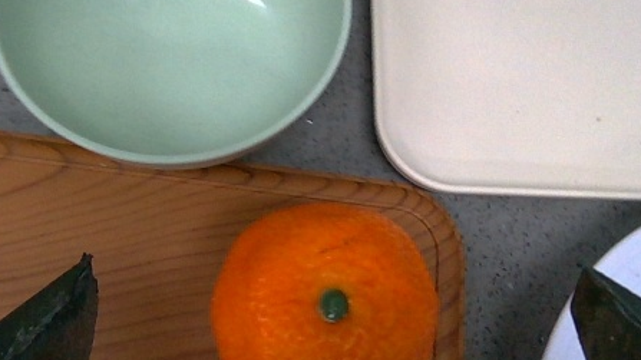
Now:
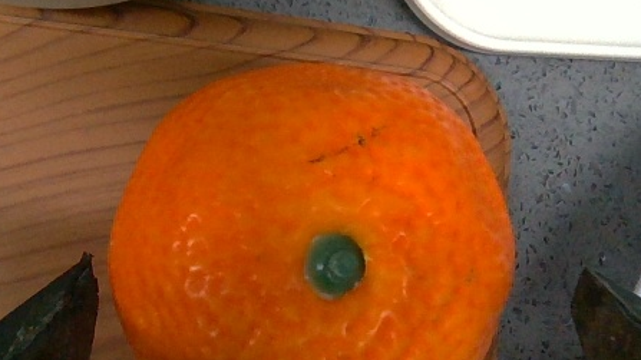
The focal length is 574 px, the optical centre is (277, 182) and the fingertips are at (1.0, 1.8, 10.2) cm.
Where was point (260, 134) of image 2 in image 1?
[294, 238]
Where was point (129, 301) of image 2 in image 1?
[225, 328]
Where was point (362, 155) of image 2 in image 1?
[346, 249]
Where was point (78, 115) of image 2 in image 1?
[180, 232]
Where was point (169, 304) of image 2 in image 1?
[248, 326]
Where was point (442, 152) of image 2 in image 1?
[389, 248]
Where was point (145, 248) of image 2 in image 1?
[235, 298]
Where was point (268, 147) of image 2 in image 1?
[299, 245]
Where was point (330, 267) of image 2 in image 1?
[330, 306]
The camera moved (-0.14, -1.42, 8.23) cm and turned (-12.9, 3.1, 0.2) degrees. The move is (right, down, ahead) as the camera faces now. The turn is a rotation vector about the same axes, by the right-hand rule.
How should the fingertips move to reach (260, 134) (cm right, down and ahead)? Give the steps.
In image 1: (294, 238)
Lens distortion: small
Without the rotation = (294, 238) rotated by (12.9, -3.1, -0.2) degrees = (263, 108)
Disparity in y = 108 − 134 = -26 px
Pixels from centre = 108 − 182 = -74 px
Depth = (focal length × move down − pixels from centre × move ahead) / disparity = (574 × (-1.42) − (-74) × 8.23) / (-26) = (-815.08 − (-609.02)) / (-26) = -206.06 / (-26) = 7.9 cm
Right of the camera = (x − centre x) × depth / focal length = (260 − 277) × 7.9 / 574 = -0.2 cm
Down from the camera = (y − centre y) × depth / focal length = (134 − 182) × 7.9 / 574 = -0.7 cm
From the fingertips = (right, down, depth) − fingertips = (-0.2, -0.7, 7.9) − (1.0, 1.8, 10.2) = (-1.2, -2.5, -2.3) cm
Would the fingertips close on that exact spot? no
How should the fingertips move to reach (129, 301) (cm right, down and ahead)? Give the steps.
In image 1: (225, 328)
Lens distortion: small
Without the rotation = (225, 328) rotated by (12.9, -3.1, -0.2) degrees = (196, 196)
Disparity in y = 196 − 301 = -105 px
Pixels from centre = 196 − 182 = 14 px
Depth = (focal length × move down − pixels from centre × move ahead) / disparity = (574 × (-1.42) − 14 × 8.23) / (-105) = (-815.08 − 115.22) / (-105) = -930.3 / (-105) = 8.9 cm
Right of the camera = (x − centre x) × depth / focal length = (129 − 277) × 8.9 / 574 = -2.3 cm
Down from the camera = (y − centre y) × depth / focal length = (301 − 182) × 8.9 / 574 = 1.8 cm
From the fingertips = (right, down, depth) − fingertips = (-2.3, 1.8, 8.9) − (1.0, 1.8, 10.2) = (-3.3, 0.0, -1.3) cm
Would the fingertips close on that exact spot? maybe
